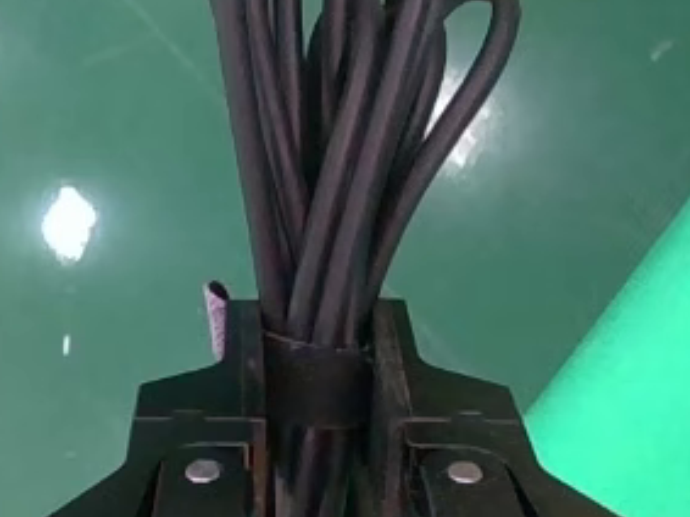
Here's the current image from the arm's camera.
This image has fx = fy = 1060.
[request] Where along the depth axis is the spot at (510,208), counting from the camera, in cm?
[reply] Around 53.5 cm.
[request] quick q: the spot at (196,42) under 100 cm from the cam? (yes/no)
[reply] Yes.
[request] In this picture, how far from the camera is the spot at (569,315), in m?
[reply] Around 0.512 m.
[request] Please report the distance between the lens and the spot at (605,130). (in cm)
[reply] Around 49.8 cm.
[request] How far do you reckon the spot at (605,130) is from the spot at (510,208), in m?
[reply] Around 0.062 m.
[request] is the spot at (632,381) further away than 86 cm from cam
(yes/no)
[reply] No.
